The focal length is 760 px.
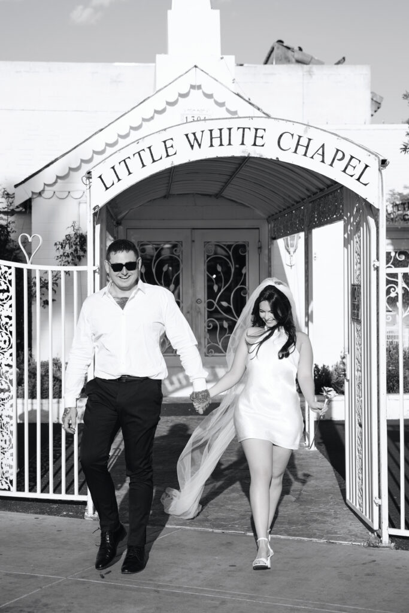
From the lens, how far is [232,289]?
12.6 metres

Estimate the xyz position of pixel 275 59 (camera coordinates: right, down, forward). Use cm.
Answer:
(231, -809, 2492)

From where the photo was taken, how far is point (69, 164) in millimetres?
11875

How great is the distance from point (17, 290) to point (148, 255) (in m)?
2.60

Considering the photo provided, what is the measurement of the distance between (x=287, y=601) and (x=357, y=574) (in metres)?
0.70

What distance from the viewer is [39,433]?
6375mm

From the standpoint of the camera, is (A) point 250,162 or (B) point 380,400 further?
(A) point 250,162

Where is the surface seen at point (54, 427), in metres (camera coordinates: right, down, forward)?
(-2.03, 1.63, 10.30)

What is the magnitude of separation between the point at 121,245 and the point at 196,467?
7.01ft

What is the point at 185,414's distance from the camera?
1095 cm

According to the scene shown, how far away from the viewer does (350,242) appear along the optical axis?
6.39 metres

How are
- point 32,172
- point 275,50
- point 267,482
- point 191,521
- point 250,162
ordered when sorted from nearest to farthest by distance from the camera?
point 267,482 → point 191,521 → point 250,162 → point 32,172 → point 275,50

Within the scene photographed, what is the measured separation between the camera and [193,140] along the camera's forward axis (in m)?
5.84

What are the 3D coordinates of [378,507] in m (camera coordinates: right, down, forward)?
(1.30, 1.51, 5.71)

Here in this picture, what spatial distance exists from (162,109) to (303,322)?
158 inches

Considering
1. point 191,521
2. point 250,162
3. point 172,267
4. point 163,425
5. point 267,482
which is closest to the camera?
point 267,482

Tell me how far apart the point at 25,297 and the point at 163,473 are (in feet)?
8.18

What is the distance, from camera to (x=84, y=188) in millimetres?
11891

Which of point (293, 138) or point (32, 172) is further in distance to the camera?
point (32, 172)

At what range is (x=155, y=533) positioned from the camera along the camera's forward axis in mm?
5766

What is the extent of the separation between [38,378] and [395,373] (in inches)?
259

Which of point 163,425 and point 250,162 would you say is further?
point 163,425

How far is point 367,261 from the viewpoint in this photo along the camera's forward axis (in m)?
5.89
